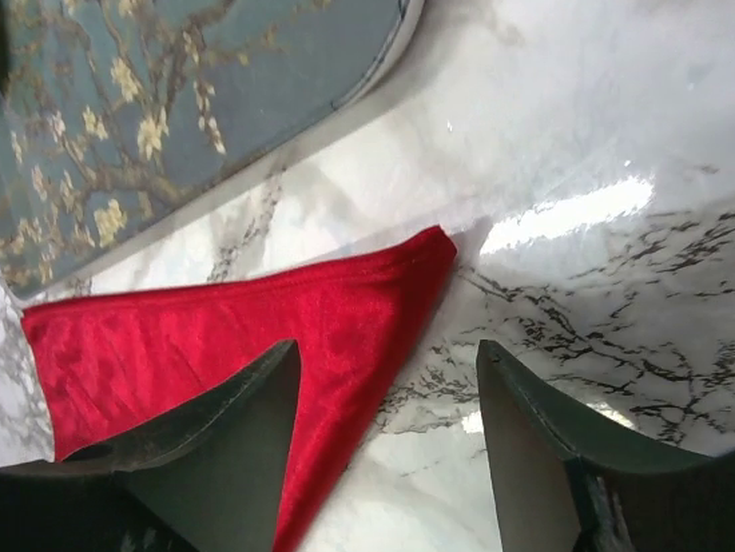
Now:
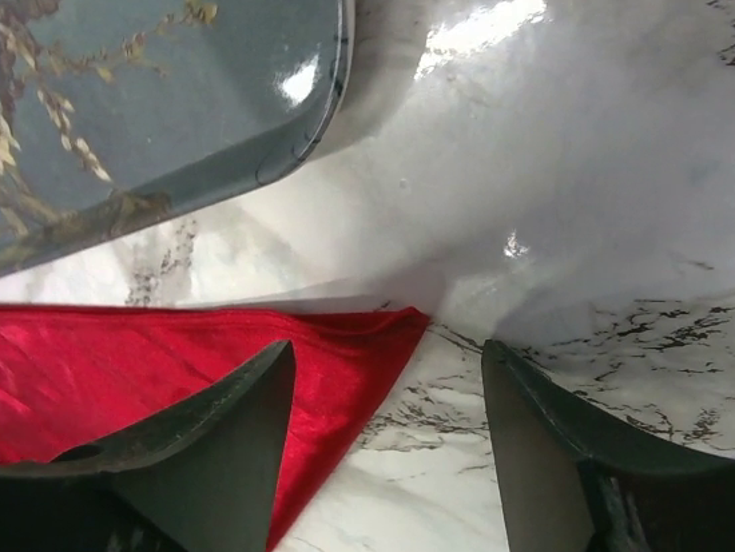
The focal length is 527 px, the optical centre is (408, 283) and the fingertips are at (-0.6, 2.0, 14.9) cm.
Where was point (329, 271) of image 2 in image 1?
[378, 222]
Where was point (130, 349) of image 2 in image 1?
[199, 327]
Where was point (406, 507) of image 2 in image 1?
[416, 513]
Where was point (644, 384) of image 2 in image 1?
[660, 316]
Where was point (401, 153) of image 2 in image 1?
[451, 99]
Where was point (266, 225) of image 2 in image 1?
[335, 182]
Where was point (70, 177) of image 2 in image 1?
[196, 154]
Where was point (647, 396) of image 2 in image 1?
[663, 332]
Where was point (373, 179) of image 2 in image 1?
[426, 126]
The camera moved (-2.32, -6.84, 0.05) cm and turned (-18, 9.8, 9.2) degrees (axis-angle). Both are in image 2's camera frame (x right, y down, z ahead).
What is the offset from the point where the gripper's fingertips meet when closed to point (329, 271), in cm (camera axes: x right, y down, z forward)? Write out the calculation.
In image 1: (378, 222)
Lens distortion: small
Without the rotation = (378, 222) rotated by (18, -9.8, -9.2) degrees = (253, 52)
Disparity in y = 52 − 271 = -219 px
Pixels from centre = 52 − 283 = -231 px
Depth = (focal length × move down − pixels from centre × move ahead) ÷ disparity = (527 × (-6.84) − (-231) × 0.05) ÷ (-219) = (-3604.68 − (-11.55)) ÷ (-219) = -3593.13 ÷ (-219) = 16.4 cm
Right of the camera = (x − centre x) × depth ÷ focal length = (329 − 408) × 16.4 ÷ 527 = -2.5 cm
Down from the camera = (y − centre y) × depth ÷ focal length = (271 − 283) × 16.4 ÷ 527 = -0.4 cm
From the fingertips = (right, down, depth) − fingertips = (-2.5, -0.4, 16.4) − (-0.6, 2.0, 14.9) = (-1.9, -2.4, 1.5) cm
Between the fingers? no
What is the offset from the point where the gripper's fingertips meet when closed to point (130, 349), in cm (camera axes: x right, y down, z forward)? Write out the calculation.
In image 1: (199, 327)
Lens distortion: small
Without the rotation = (199, 327) rotated by (18, -9.8, -9.2) degrees = (79, 201)
Disparity in y = 201 − 349 = -148 px
Pixels from centre = 201 − 283 = -82 px
Depth = (focal length × move down − pixels from centre × move ahead) ÷ disparity = (527 × (-6.84) − (-82) × 0.05) ÷ (-148) = (-3604.68 − (-4.1)) ÷ (-148) = -3600.58 ÷ (-148) = 24.3 cm
Right of the camera ≈ -13.0 cm
Down from the camera ≈ 3.1 cm
From the fingertips = (right, down, depth) − fingertips = (-13.0, 3.1, 24.3) − (-0.6, 2.0, 14.9) = (-12.4, 1.1, 9.4) cm
Between the fingers? no
